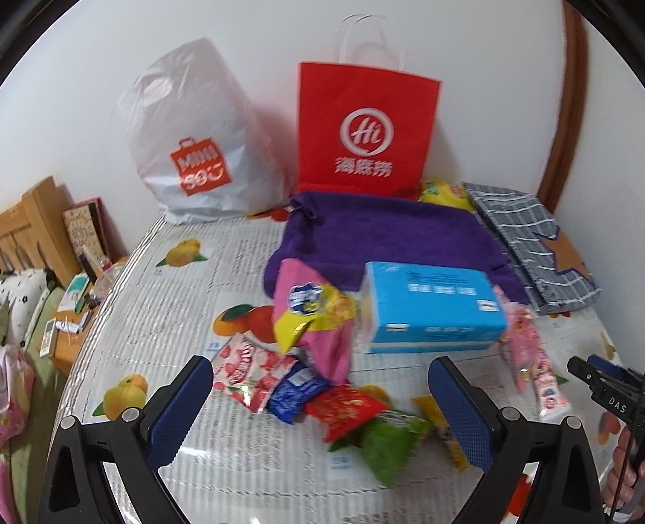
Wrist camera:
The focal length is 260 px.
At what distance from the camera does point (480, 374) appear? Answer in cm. 23.6 cm
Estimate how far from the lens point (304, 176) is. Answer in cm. 45.2 cm
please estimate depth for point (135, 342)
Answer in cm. 24.3 cm
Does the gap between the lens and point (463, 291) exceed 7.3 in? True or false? true
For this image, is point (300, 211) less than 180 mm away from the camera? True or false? false
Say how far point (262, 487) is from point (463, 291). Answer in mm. 269 mm
